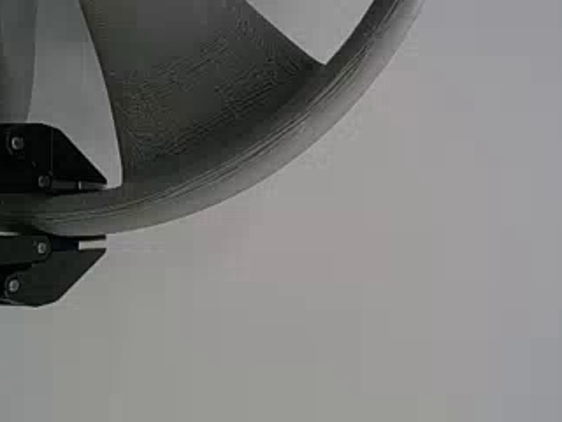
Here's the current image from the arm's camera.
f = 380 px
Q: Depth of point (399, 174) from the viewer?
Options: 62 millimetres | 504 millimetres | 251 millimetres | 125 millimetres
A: 251 millimetres
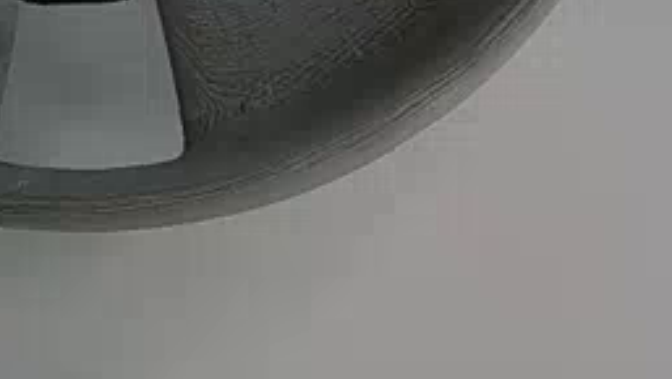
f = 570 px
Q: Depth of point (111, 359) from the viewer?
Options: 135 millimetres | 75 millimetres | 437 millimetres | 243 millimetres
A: 243 millimetres
